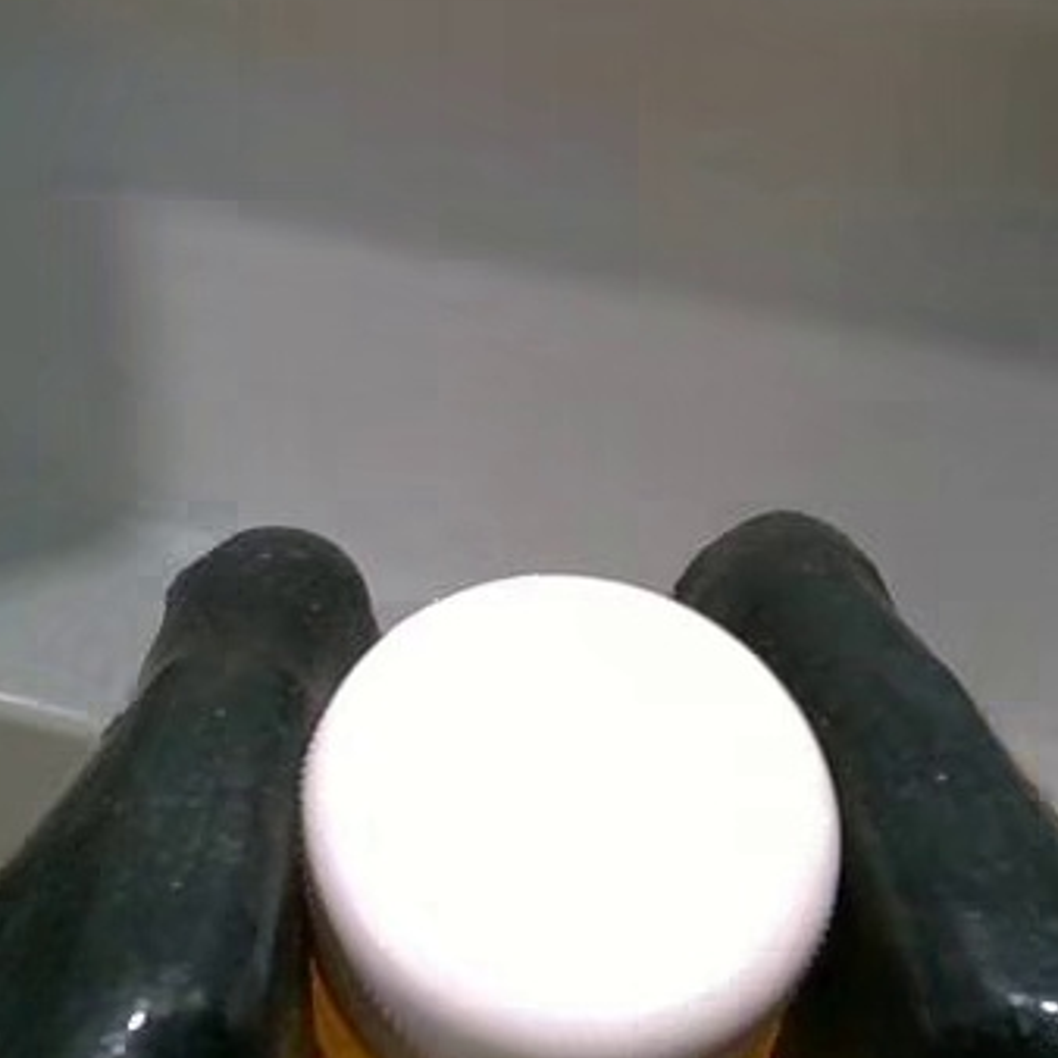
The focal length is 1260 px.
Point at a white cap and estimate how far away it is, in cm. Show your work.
Location: (574, 840)
Opposite edges: (316, 734), (800, 976)
Size in pixels = √((800 − 316)² + (976 − 734)²) = 541 px
Actual size ≈ 2.8 cm
Depth = focal length × actual size / size in pixels = 1260 × 2.8 / 541 = 6.5 cm
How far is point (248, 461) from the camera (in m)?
0.307
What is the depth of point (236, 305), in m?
0.279
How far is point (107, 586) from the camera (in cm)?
31.4
